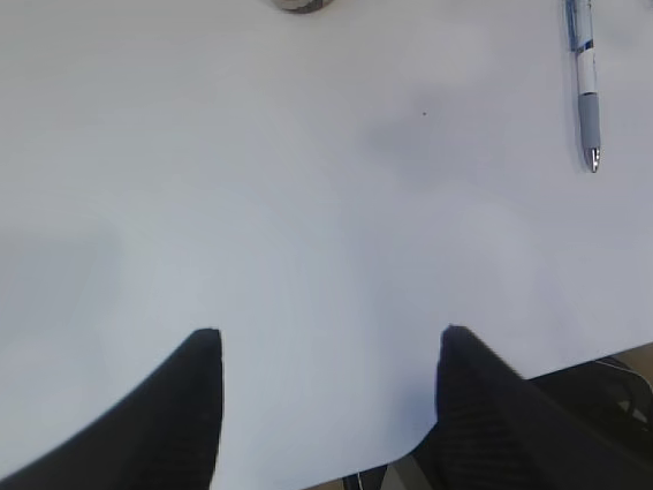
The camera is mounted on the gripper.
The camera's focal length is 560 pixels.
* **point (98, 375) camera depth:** 372 millimeters
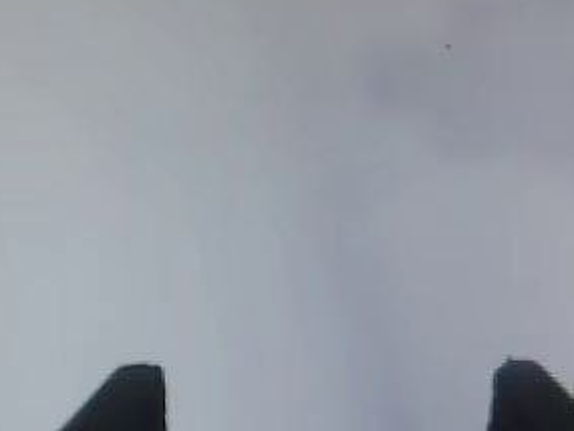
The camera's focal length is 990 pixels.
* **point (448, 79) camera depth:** 407 millimeters
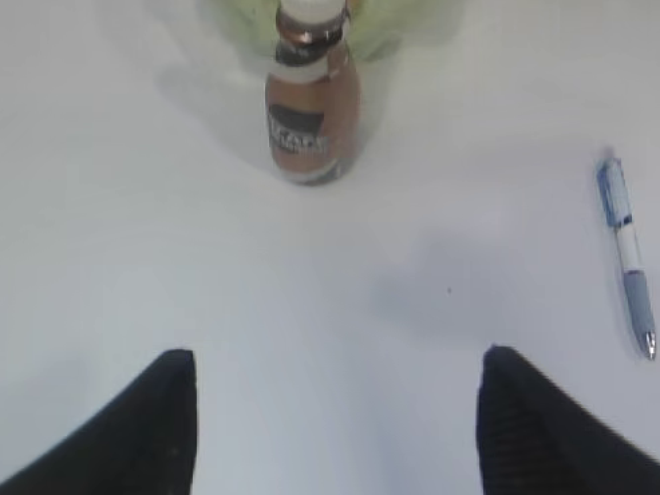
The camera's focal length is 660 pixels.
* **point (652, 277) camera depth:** 425 millimeters
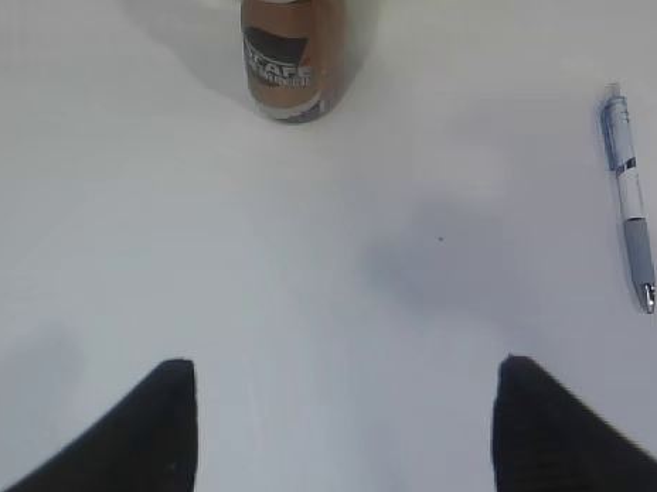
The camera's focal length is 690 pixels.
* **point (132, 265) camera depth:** 395 millimeters
